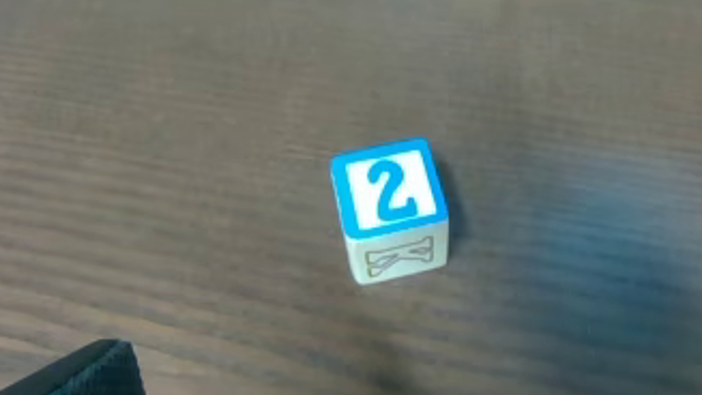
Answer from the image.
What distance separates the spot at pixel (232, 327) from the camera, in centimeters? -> around 22.1 cm
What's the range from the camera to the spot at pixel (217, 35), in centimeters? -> around 28.5 cm
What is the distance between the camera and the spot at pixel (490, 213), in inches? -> around 9.1 in
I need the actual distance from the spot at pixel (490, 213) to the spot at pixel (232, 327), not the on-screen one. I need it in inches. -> around 3.5 in
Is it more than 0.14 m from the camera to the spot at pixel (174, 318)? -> yep
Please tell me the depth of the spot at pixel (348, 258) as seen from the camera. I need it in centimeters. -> around 21.3 cm
